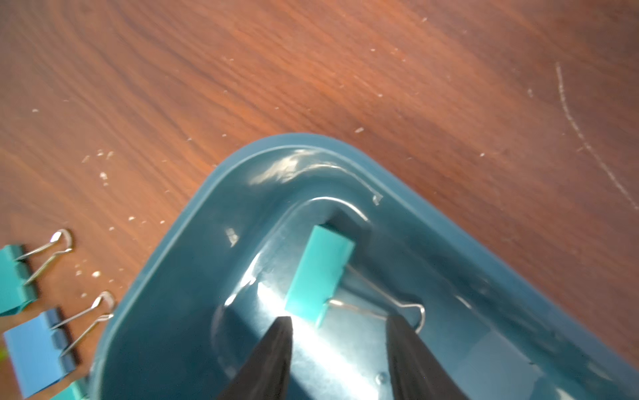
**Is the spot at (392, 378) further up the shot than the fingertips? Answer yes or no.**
No.

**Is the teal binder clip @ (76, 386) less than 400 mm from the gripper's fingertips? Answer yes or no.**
Yes.

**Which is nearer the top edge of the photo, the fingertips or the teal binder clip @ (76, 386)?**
The fingertips.

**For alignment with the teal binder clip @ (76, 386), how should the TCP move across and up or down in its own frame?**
198 mm left, 110 mm down.

